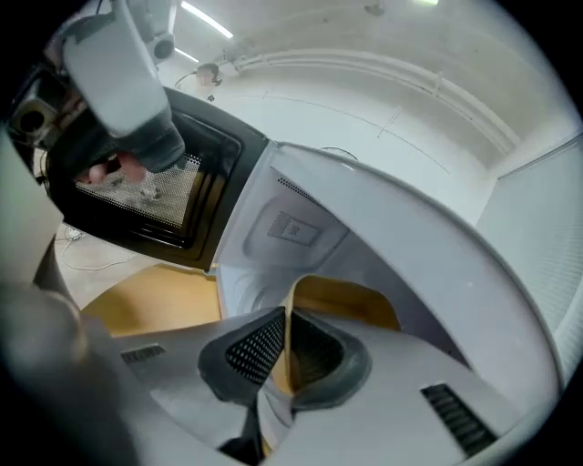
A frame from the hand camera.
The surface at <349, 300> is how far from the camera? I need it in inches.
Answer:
6.0 in
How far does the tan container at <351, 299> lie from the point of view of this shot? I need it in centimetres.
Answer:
15.2 cm
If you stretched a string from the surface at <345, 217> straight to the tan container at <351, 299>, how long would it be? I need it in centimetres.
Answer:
12.7 cm
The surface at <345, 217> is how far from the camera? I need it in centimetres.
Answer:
7.1 cm
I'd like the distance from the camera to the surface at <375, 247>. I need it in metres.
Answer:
0.057 m
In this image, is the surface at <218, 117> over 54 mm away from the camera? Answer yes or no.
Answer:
yes
